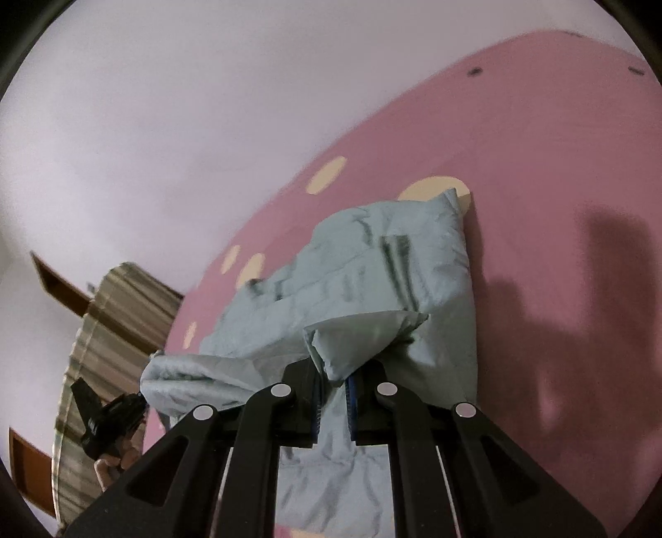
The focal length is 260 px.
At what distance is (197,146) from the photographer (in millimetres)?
591

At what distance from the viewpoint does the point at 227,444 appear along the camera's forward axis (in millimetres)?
61

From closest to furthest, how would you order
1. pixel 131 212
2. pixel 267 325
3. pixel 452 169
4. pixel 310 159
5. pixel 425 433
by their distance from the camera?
pixel 425 433 < pixel 452 169 < pixel 267 325 < pixel 310 159 < pixel 131 212

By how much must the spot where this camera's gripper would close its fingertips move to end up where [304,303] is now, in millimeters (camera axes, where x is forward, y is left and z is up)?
(146, 34, 9)

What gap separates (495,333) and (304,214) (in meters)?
0.405

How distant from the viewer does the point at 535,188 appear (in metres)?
0.164

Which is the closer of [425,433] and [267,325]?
[425,433]

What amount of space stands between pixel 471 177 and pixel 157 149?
2.786 ft

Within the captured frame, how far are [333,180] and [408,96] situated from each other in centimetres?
27.2

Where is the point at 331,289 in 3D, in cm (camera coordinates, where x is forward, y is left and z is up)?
(25.1, 0.3, -1.0)

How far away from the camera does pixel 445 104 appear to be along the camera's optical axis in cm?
32.3

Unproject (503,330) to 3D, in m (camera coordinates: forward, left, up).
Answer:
(0.143, -0.115, -0.035)

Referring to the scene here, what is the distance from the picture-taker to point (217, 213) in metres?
0.783

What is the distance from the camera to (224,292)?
61.2 centimetres

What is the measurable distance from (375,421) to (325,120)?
0.657 m

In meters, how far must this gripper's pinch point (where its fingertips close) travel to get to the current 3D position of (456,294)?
0.083

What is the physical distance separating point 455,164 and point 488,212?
9.4 centimetres

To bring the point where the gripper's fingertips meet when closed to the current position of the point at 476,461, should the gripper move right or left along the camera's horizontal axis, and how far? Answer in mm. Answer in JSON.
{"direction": "right", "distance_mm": 34}

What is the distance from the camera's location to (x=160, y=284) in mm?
1114

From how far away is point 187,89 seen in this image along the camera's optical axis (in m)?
0.447

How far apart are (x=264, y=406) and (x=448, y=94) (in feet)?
1.662

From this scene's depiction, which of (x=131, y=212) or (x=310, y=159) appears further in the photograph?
(x=131, y=212)

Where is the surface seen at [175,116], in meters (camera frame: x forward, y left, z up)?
(0.505, 0.461, 0.469)

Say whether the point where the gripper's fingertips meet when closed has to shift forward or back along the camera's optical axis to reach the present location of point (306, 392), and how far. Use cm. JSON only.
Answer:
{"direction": "back", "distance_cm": 5.0}

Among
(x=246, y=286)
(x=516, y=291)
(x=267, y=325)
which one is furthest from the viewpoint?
(x=246, y=286)

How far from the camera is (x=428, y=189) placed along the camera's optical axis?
26.5 centimetres
